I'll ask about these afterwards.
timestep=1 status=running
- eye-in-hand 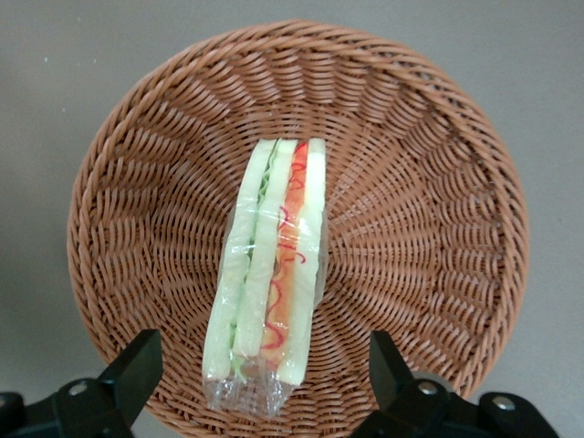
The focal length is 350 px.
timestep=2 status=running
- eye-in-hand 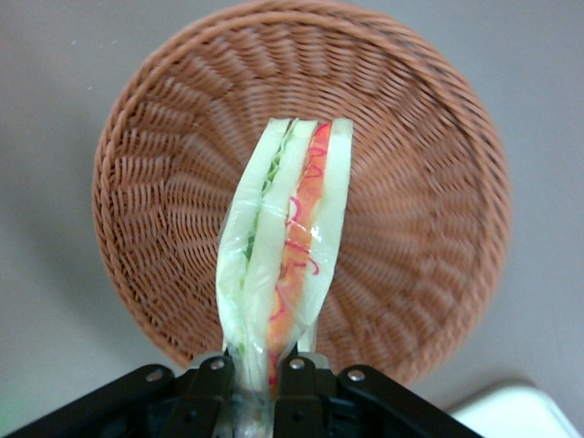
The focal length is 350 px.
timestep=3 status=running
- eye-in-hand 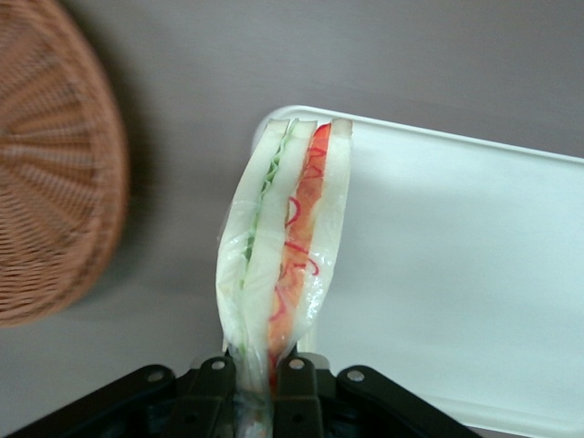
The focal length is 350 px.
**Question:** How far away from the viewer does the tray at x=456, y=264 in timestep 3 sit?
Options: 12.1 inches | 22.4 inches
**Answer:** 12.1 inches

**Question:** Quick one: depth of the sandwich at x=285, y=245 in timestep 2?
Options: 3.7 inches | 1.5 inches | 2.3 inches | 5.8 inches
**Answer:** 5.8 inches

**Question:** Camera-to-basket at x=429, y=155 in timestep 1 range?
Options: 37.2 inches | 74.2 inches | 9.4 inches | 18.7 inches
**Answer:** 9.4 inches

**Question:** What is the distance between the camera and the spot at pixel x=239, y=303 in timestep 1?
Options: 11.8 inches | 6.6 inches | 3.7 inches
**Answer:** 6.6 inches

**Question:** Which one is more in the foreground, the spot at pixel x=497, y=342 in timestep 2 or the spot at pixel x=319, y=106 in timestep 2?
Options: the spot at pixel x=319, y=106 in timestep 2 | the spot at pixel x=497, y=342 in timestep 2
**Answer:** the spot at pixel x=319, y=106 in timestep 2

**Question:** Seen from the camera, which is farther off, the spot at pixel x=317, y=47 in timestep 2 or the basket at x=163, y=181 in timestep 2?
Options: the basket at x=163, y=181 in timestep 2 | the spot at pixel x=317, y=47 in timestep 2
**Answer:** the basket at x=163, y=181 in timestep 2

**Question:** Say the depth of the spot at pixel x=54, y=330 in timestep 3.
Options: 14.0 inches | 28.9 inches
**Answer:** 14.0 inches

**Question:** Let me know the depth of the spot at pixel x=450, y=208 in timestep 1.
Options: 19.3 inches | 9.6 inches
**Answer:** 9.6 inches

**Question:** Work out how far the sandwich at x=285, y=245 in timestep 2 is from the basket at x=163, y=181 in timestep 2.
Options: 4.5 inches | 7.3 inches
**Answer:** 7.3 inches

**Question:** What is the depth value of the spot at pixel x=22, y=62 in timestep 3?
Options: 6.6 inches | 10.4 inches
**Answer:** 10.4 inches

